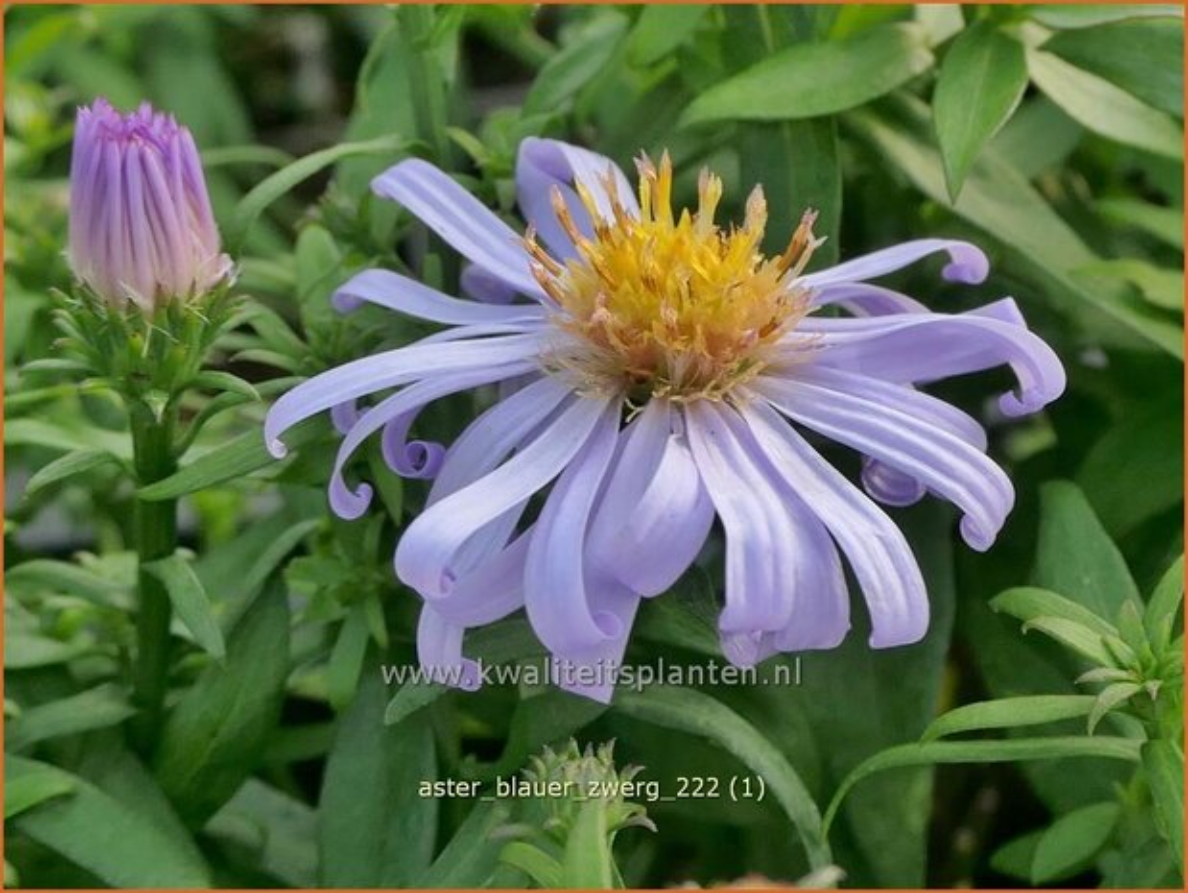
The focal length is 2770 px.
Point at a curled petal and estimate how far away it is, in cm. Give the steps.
Location: (390, 377)
Endpoints: (267, 415), (536, 335)
Apparent span = sqrt((536 - 267)**2 + (415 - 335)**2) = 281 px
Physical span ~ 1.2 cm
Distance = focal length * physical span / apparent span = 2770 * 1.2 / 281 = 11.8 cm
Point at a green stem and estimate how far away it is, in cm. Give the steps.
Location: (148, 586)
Endpoints: (148, 751), (152, 413)
Apparent span = sqrt((152 - 148)**2 + (751 - 413)**2) = 338 px
Physical span ~ 1.5 cm
Distance = focal length * physical span / apparent span = 2770 * 1.5 / 338 = 12.3 cm
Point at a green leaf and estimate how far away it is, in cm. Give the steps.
Location: (983, 755)
Endpoints: (849, 774), (1133, 740)
Apparent span = sqrt((1133 - 849)**2 + (774 - 740)**2) = 286 px
Physical span ~ 1.2 cm
Distance = focal length * physical span / apparent span = 2770 * 1.2 / 286 = 11.6 cm
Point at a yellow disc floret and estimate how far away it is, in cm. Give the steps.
Location: (672, 292)
Endpoints: (549, 292), (803, 289)
Apparent span = sqrt((803 - 549)**2 + (292 - 289)**2) = 254 px
Physical span ~ 1.1 cm
Distance = focal length * physical span / apparent span = 2770 * 1.1 / 254 = 12.0 cm
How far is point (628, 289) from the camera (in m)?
0.116
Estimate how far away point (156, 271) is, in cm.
11.6
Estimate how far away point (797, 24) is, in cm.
13.9
